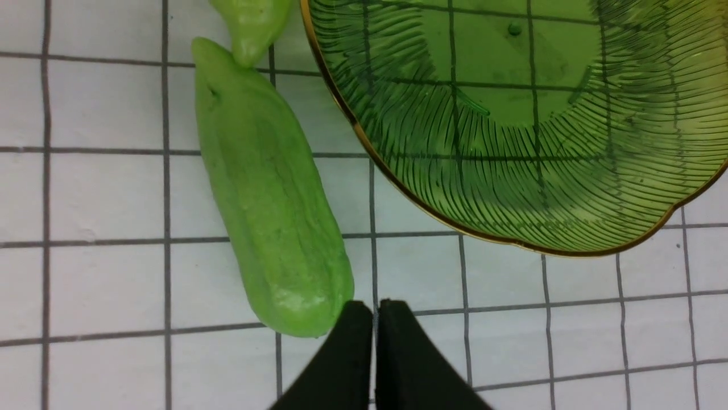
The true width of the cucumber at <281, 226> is 1.7 inches.
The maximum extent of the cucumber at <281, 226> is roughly 4.9 inches.
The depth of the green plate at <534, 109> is 11.3 inches.
